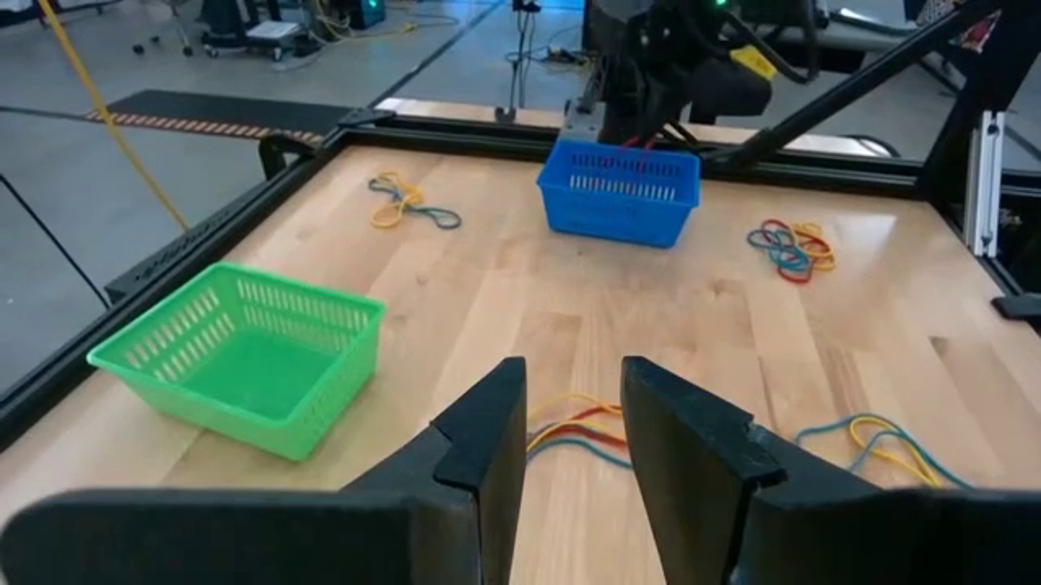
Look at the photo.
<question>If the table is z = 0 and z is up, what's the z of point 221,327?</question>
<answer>approx. 1.6 cm</answer>
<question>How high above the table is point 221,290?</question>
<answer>approx. 4.0 cm</answer>
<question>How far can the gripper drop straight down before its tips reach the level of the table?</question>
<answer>approx. 20.9 cm</answer>
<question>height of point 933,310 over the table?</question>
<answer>approx. 0.0 cm</answer>
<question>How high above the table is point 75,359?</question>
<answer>approx. 1.5 cm</answer>
